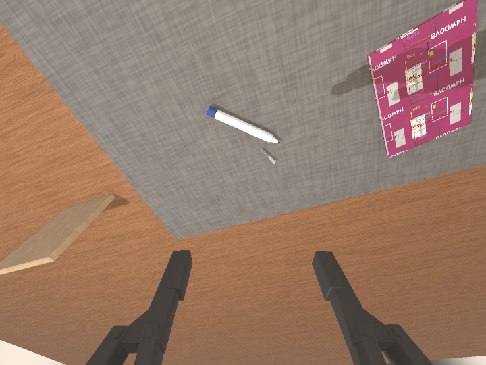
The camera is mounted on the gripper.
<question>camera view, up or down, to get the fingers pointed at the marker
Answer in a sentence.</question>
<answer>Go up.</answer>
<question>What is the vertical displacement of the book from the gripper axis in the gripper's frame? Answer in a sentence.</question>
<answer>Offset is 0.093 m up.</answer>
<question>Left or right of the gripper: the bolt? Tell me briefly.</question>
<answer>Easy: right.</answer>
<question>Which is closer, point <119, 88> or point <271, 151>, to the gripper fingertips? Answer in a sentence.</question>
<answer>Point <271, 151> is nearer.</answer>
